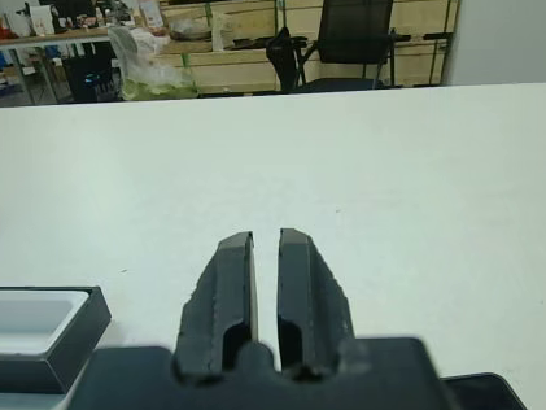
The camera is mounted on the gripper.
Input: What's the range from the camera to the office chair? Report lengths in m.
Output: 2.270 m
